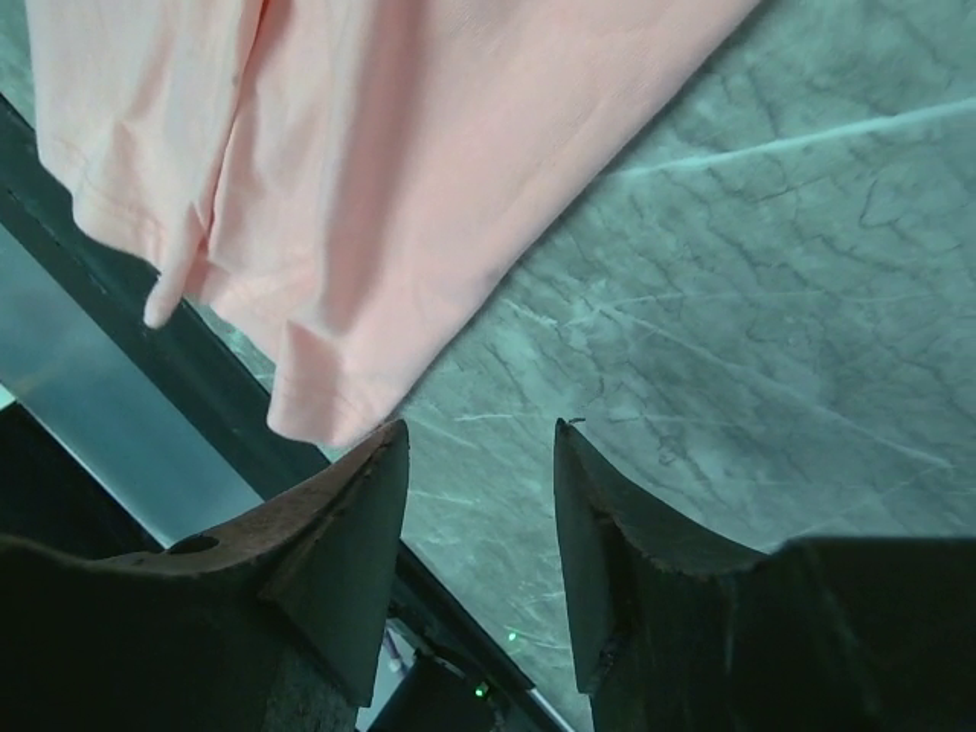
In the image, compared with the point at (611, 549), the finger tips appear higher.
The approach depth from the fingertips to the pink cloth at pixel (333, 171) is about 86 millimetres.
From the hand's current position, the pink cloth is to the left.
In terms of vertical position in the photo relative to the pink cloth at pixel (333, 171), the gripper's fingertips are further down.
